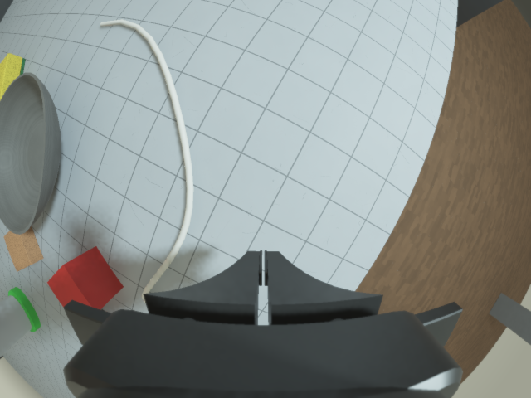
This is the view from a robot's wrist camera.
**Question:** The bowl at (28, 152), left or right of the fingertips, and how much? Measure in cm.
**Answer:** left: 29.2 centimetres

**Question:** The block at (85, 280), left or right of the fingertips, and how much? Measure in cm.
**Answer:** left: 15.9 centimetres

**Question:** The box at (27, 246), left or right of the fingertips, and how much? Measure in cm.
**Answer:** left: 29.9 centimetres

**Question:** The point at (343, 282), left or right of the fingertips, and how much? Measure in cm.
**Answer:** right: 7.4 centimetres

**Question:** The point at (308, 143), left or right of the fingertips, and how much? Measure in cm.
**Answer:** right: 3.5 centimetres

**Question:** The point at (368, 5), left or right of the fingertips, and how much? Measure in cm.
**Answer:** right: 10.8 centimetres

